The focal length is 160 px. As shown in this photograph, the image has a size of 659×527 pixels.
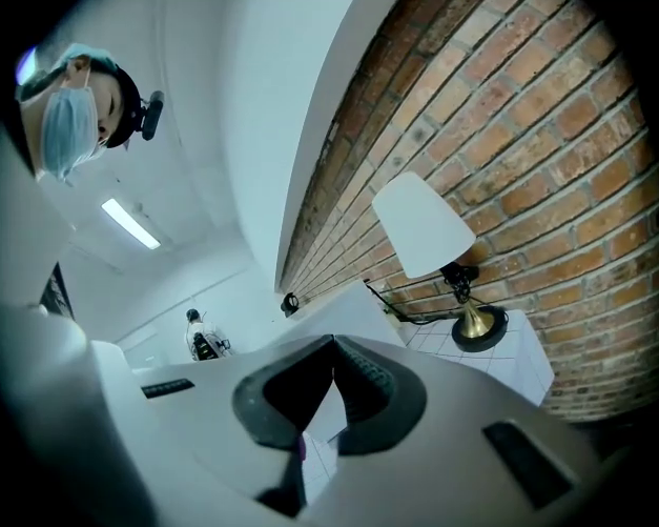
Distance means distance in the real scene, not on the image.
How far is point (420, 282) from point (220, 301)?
3346 millimetres

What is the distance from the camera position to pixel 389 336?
1.140ft

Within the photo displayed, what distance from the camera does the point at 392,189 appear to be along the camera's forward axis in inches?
10.17

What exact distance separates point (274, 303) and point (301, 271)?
5.925 ft

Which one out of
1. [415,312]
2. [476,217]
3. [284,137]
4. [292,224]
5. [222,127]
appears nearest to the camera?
[476,217]

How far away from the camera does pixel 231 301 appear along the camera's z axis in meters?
2.746

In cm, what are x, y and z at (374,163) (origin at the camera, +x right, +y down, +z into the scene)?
(12.9, -28.6, 39.8)

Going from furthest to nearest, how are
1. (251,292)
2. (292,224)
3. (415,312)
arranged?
(251,292)
(292,224)
(415,312)

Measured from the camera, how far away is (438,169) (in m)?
0.278

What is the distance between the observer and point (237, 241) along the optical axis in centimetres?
308.5

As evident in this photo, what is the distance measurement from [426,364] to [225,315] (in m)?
3.403

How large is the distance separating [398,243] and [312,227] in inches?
24.94

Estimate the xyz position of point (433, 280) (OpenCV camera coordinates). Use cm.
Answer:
(30.8, 5.2, 41.9)

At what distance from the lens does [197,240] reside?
2708 millimetres

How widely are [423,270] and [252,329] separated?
10.286 feet

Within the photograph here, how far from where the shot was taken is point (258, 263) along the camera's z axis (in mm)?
3011

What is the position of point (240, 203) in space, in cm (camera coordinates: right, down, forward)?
(-110.3, -73.0, 173.5)

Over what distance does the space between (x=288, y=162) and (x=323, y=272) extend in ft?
2.264

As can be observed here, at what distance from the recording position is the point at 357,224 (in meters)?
0.576

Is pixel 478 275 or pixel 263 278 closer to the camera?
pixel 478 275

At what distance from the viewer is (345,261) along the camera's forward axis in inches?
30.10

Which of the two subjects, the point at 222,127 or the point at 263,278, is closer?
the point at 222,127
